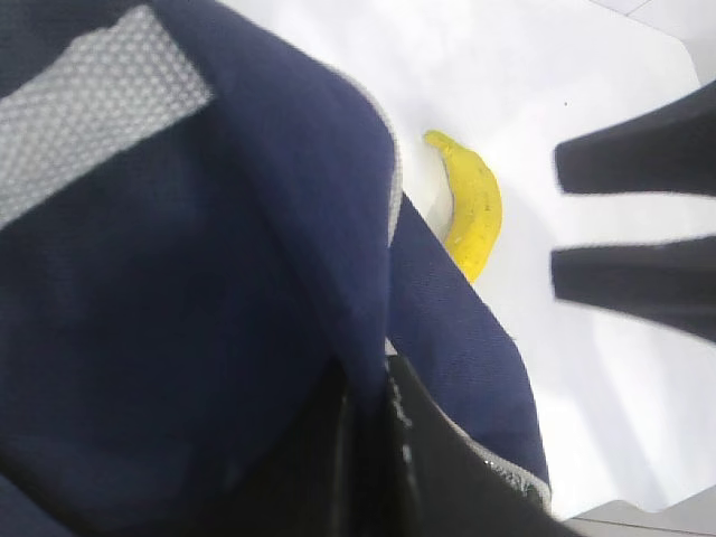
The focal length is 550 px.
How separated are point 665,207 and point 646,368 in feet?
0.660

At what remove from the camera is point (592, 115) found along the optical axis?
0.598 metres

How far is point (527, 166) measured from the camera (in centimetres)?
50.9

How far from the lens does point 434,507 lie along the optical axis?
71 mm

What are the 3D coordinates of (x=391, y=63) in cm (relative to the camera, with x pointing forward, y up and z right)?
(44.8, 15.2, 2.7)

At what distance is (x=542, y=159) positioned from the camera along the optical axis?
1.725ft

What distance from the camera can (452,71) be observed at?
488mm

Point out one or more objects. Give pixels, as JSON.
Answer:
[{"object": "banana", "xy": [474, 207]}]

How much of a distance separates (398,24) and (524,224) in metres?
0.203

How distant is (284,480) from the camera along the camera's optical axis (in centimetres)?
7.9

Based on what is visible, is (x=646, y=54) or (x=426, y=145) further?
(x=646, y=54)

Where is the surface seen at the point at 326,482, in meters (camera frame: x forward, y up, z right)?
(0.078, -0.033, -0.005)

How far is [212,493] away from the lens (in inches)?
5.53

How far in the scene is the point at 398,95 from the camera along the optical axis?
0.443 meters

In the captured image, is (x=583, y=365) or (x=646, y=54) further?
(x=646, y=54)

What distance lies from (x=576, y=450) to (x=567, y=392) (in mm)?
46

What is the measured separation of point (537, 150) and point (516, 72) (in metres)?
0.083
